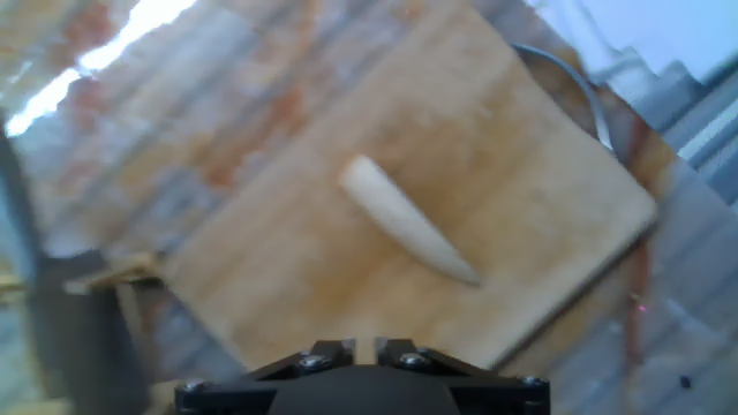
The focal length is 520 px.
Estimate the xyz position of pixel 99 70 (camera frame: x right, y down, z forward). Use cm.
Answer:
(-23.8, -11.5, 45.7)

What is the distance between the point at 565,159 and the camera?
1.383 feet

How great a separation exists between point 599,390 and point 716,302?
122mm

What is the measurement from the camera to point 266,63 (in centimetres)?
45.0

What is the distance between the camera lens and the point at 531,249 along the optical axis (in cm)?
42.4

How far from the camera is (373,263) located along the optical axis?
431mm

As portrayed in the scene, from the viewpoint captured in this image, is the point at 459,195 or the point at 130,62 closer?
the point at 459,195

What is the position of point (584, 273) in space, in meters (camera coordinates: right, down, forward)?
(0.171, 0.057, 0.422)

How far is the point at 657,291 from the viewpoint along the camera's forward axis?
0.437 metres

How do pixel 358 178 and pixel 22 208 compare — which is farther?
pixel 358 178

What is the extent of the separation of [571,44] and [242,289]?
34.3 cm

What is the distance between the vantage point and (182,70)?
1.488 ft

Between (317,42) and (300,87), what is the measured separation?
4.1cm

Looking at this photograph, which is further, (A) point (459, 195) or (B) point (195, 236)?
(B) point (195, 236)

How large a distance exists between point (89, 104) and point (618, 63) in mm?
451

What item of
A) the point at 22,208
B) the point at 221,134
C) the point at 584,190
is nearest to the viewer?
the point at 22,208

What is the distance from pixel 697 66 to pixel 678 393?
0.272 m

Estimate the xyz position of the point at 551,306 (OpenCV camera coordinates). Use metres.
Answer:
(0.145, 0.084, 0.424)

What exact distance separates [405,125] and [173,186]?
208 mm

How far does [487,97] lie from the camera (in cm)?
42.4

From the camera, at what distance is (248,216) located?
437mm

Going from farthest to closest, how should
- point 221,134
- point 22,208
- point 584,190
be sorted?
point 221,134, point 584,190, point 22,208

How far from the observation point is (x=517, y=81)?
0.422m
